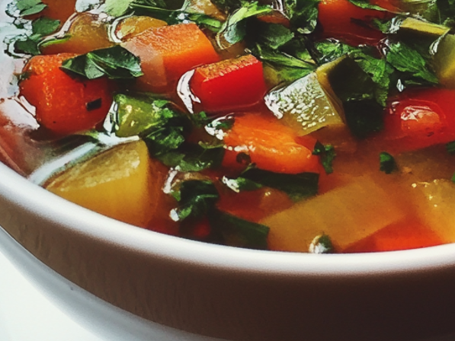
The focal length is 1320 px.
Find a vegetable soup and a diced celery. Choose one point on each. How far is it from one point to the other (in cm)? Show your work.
Vegetable soup: at (315, 36), depth ≈ 24.0 cm
Diced celery: at (334, 217), depth ≈ 20.9 cm
Gap in the image plane ≈ 2.9 cm
Depth gap = 24.0 - 20.9 = 3.1 cm
Straight-line distance = √(gap in the image plane² + depth gap²) = √(2.9² + 3.1²) = 4.2 cm
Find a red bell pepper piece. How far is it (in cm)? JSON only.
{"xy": [64, 96], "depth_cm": 22.3}
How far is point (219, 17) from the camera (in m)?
0.24
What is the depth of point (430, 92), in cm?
23.1
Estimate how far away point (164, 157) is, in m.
0.22
